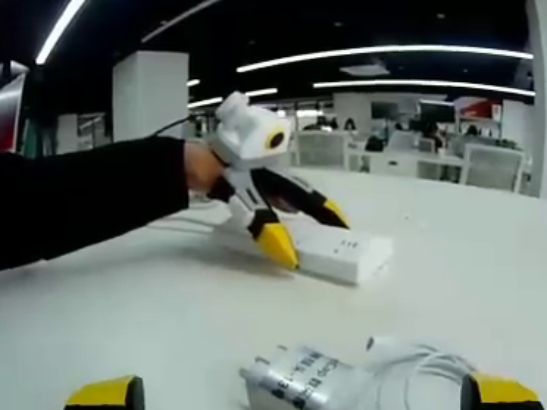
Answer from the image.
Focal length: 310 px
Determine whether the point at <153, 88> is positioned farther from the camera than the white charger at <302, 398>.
Yes
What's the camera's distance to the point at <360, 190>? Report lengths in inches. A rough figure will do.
Around 29 inches
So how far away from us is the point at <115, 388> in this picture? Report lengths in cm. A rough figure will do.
Around 8 centimetres
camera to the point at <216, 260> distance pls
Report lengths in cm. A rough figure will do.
Around 37 centimetres
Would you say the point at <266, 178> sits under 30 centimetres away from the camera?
No
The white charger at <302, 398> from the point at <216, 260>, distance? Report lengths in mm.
Around 278 millimetres
